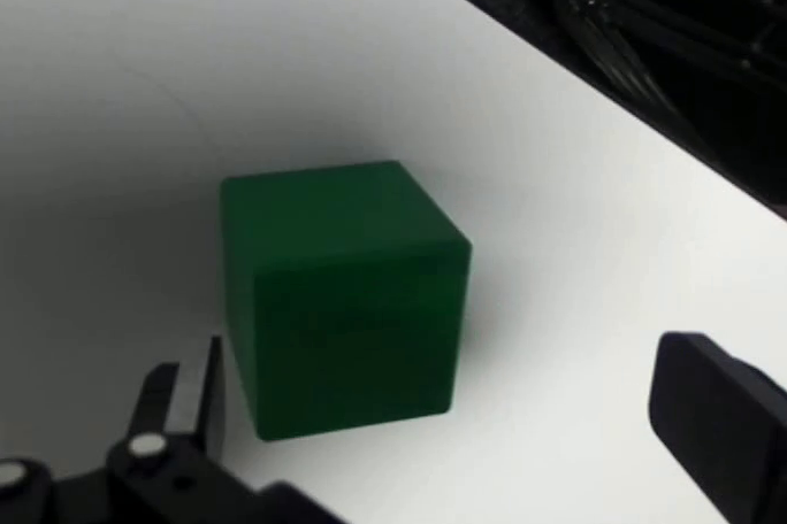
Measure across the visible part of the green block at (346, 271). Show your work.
Physical size ≈ 6.7 cm
Opposite edges: (336, 167), (362, 425)
Size in pixels = √((362 - 336)² + (425 - 167)²) = 259 px
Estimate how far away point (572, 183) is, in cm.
23.6
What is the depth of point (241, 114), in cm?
20.3
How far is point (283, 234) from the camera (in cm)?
18.0
